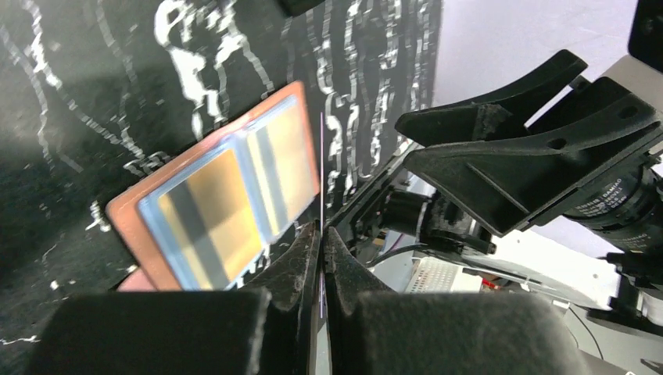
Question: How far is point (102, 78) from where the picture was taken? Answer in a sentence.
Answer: Point (102, 78) sits about 140 millimetres away.

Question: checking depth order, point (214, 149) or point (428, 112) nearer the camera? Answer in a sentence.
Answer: That would be point (214, 149).

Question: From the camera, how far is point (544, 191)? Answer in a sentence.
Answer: The depth is 197 millimetres.

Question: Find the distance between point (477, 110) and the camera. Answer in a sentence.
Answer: It's about 230 millimetres away.

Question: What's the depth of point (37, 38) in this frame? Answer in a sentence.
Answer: It's 119 millimetres away.

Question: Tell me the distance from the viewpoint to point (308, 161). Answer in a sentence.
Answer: It's about 290 millimetres away.

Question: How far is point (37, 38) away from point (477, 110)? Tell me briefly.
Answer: About 235 millimetres apart.

